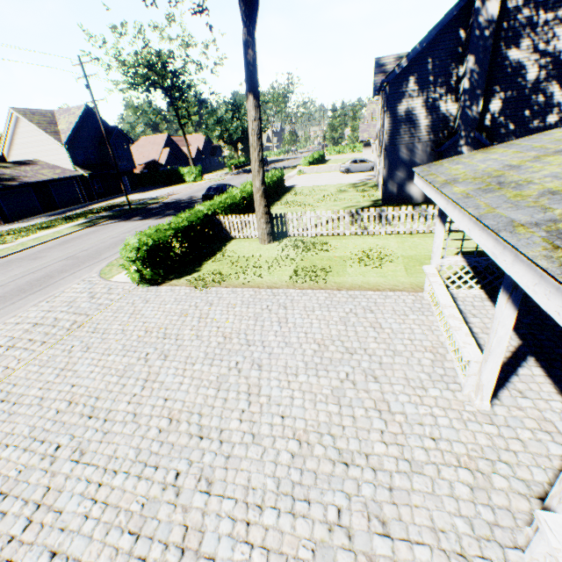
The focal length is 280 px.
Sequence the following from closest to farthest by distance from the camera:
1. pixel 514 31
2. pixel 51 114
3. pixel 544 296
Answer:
pixel 544 296
pixel 514 31
pixel 51 114

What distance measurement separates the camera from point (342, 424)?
491 centimetres

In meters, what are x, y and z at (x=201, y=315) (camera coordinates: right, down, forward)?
(-2.44, 1.07, 8.64)

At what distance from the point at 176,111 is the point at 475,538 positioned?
163 ft

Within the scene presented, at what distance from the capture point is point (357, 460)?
4.34 meters

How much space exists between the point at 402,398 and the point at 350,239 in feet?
30.0

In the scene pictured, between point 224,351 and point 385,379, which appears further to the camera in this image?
point 224,351

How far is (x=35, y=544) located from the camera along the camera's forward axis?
382 centimetres

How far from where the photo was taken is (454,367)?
5.76 meters

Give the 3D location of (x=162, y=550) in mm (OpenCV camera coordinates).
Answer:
(-1521, 3466, 3619)

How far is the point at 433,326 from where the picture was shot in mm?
6996

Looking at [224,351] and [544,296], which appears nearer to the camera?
[544,296]

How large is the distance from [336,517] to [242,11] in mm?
14518

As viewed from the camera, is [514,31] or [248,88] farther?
[514,31]

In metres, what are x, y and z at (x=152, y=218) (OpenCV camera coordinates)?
(-10.54, -5.14, 23.02)

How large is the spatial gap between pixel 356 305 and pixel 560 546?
5.93 meters

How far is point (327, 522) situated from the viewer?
370cm

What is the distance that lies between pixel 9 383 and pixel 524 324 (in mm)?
12484

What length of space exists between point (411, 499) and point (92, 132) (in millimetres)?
48577

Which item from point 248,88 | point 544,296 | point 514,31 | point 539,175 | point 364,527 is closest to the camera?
point 544,296

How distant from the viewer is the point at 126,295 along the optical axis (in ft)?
34.5

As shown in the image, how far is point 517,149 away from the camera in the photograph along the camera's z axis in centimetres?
580

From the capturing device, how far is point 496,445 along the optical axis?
14.1 feet
